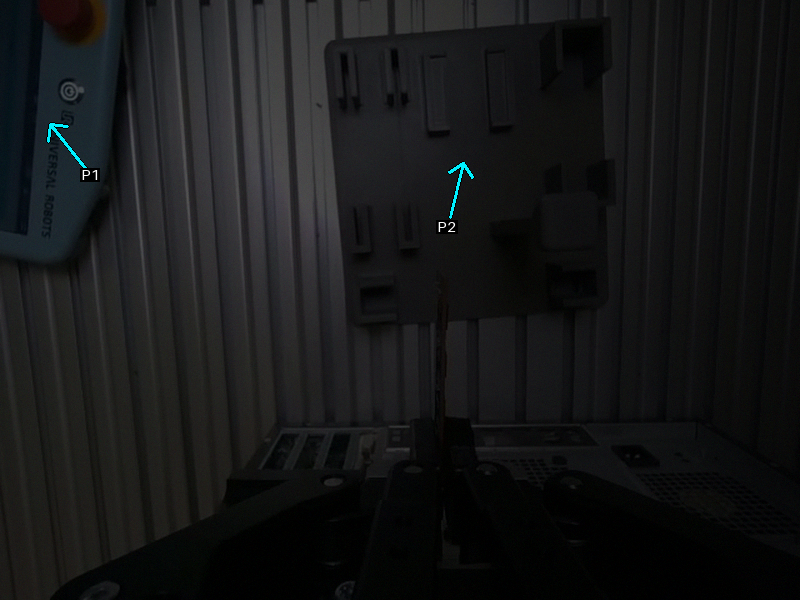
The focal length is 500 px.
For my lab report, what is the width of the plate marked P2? about 20.0cm
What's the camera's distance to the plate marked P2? about 37.5cm
